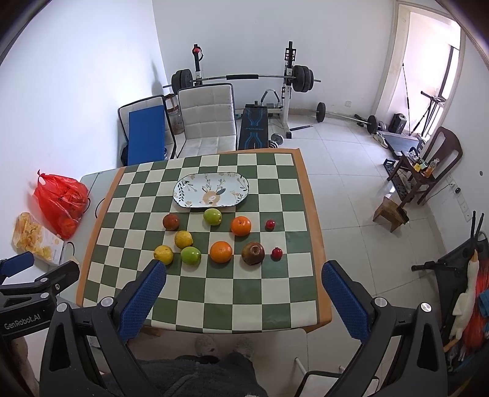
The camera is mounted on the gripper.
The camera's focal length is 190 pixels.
Would tapping the lemon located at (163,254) from the left move it closer to the middle of the image? -> yes
Would the horizontal pixel coordinate of the centre be larger than that of the lemon? -> yes
